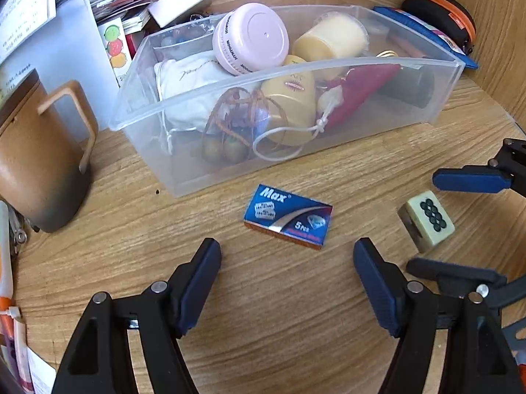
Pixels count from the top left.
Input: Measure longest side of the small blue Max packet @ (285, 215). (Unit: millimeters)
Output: approx. 47 mm
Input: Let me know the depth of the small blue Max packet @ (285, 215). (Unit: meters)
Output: approx. 0.127 m
